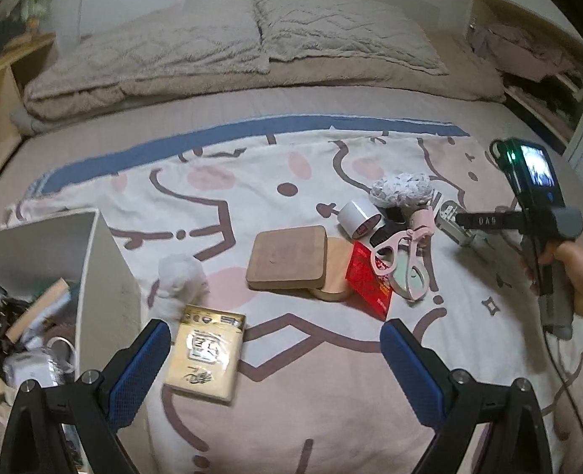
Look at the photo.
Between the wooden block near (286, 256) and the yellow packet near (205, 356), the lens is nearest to the yellow packet.
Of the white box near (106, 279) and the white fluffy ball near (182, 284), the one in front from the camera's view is the white box.
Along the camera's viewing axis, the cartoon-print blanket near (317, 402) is eighteen centimetres out.
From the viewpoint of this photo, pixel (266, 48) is fifty-five centimetres away.
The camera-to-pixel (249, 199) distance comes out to thirty-one centimetres.
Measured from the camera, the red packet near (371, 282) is twenty-three centimetres away.
